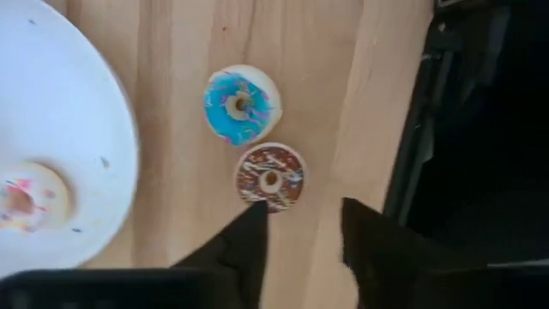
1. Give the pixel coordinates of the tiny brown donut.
270,177
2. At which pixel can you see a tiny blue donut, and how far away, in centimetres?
242,104, 17.2 centimetres
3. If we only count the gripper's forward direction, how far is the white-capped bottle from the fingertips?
Not visible.
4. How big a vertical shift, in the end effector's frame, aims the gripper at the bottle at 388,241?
No bottle in view.
